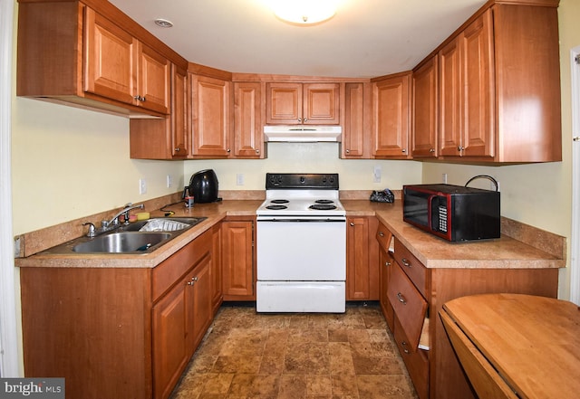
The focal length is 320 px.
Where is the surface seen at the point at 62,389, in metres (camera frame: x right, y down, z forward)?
(-1.08, 0.90, 1.54)

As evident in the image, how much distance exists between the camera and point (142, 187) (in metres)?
2.65

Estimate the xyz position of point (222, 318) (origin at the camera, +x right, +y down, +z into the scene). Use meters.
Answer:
(-0.59, 1.05, 2.84)

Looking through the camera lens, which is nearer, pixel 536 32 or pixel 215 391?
pixel 536 32

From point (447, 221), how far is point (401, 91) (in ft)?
5.33

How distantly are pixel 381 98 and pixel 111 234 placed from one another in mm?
2566

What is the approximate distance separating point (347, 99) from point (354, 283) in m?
1.77

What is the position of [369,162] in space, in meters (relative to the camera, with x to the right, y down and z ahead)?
(0.87, -0.41, 3.57)

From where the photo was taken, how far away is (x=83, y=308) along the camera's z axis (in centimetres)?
154

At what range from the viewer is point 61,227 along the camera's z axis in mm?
1768

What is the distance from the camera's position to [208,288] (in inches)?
98.3

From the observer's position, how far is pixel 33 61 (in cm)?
153

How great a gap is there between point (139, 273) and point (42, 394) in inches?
28.8

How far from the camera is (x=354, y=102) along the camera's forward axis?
125 inches

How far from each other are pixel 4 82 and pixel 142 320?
1254mm

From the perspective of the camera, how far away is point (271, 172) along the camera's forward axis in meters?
3.56

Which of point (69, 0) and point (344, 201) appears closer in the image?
point (69, 0)

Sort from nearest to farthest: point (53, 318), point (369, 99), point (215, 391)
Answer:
point (53, 318), point (215, 391), point (369, 99)

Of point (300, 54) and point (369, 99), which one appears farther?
point (369, 99)

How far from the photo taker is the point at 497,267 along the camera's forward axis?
1538mm

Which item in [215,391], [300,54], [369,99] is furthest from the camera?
[369,99]

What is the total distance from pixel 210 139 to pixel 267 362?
194 centimetres

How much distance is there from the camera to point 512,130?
1.64 meters
